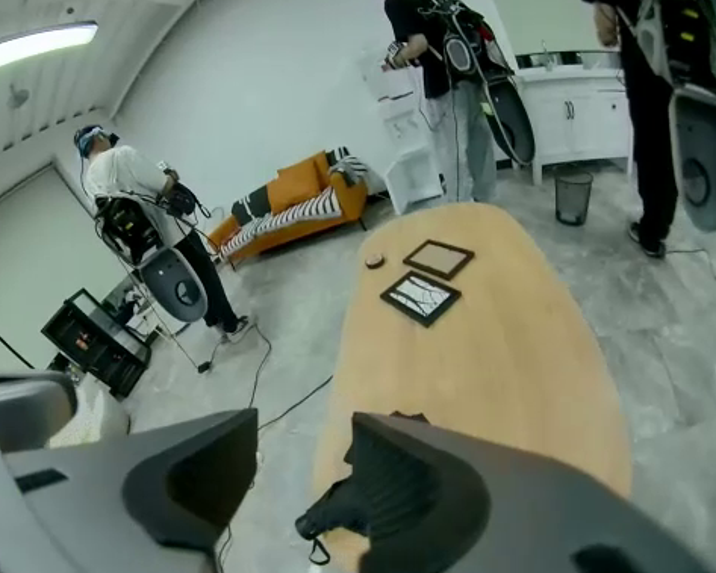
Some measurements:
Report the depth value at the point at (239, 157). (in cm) 201.0
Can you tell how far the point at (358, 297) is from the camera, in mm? 607
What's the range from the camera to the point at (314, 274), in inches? 64.9
